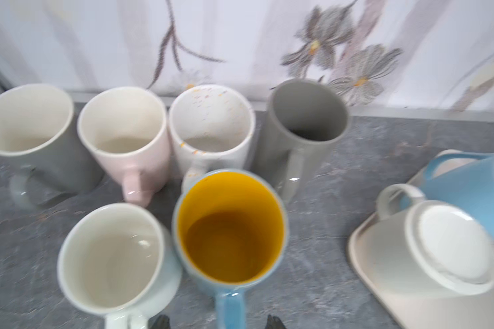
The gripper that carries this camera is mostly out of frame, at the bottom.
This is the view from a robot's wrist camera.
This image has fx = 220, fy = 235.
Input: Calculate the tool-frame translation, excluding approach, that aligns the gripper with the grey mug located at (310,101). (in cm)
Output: right by 9.8cm / up by 6.6cm
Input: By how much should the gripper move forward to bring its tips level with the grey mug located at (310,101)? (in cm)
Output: 19.5cm
